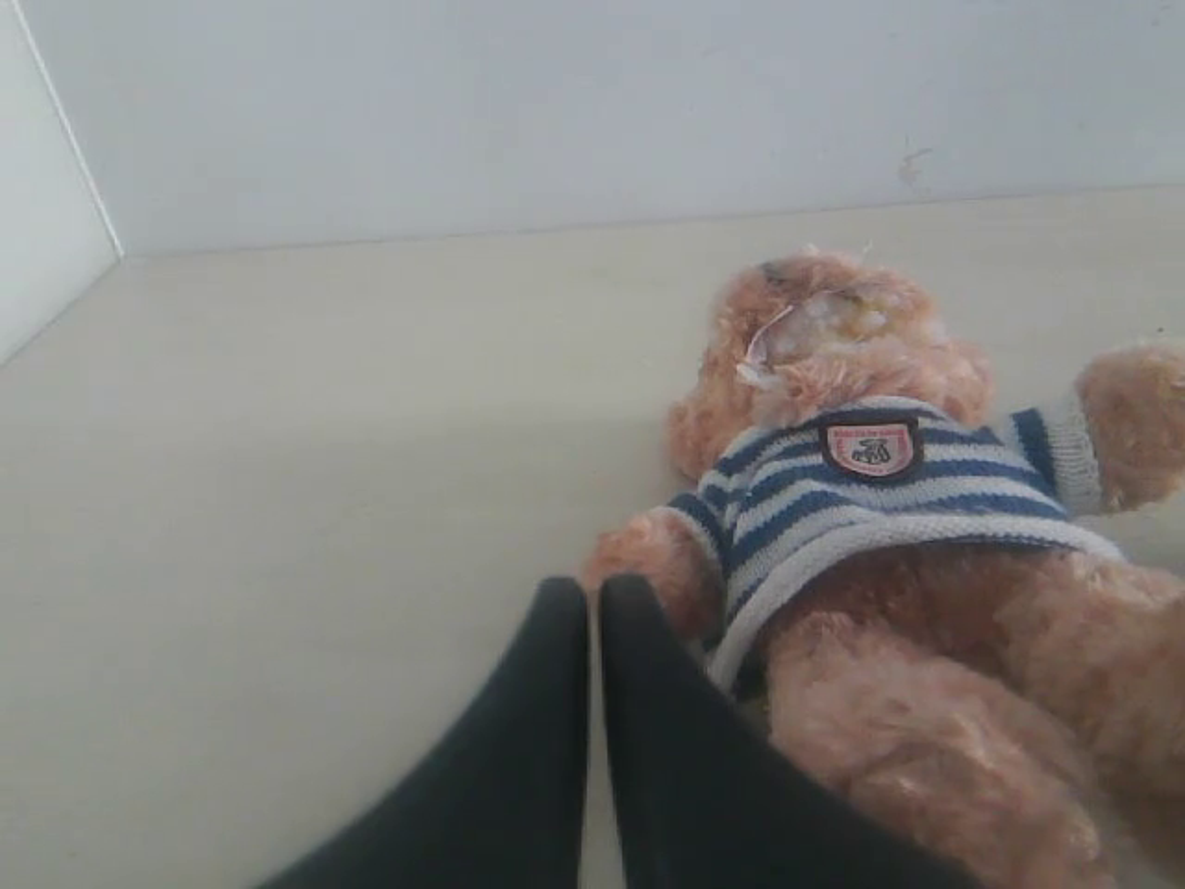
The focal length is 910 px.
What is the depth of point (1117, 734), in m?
0.217
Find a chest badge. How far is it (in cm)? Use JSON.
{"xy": [878, 452], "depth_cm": 30.2}
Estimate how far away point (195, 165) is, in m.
0.651
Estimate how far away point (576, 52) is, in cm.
58.8
